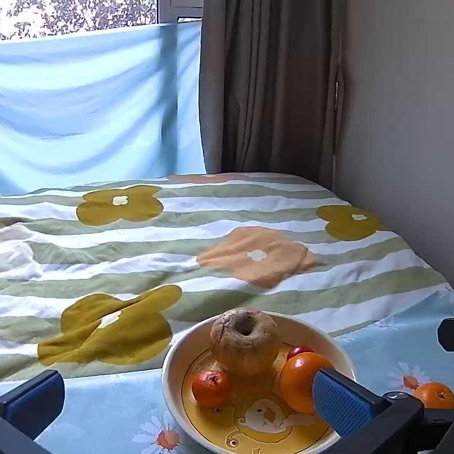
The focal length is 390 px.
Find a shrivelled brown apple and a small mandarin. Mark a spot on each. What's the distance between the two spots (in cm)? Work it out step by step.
Shrivelled brown apple: pixel (245, 341), depth ≈ 36.9 cm
Small mandarin: pixel (209, 386), depth ≈ 36.0 cm
Gap in the image plane ≈ 5.5 cm
Depth gap = 36.9 - 36.0 = 0.9 cm
Straight-line distance = sqrt(gap in the image plane^2 + depth gap^2) = sqrt(5.5^2 + 0.9^2) = 5.6 cm
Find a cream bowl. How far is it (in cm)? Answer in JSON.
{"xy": [174, 367], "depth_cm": 39.0}
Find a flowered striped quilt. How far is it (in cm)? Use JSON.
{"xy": [70, 257], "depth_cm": 94.2}
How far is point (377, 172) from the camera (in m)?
1.244
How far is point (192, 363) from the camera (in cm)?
41.5
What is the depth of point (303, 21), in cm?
119.4
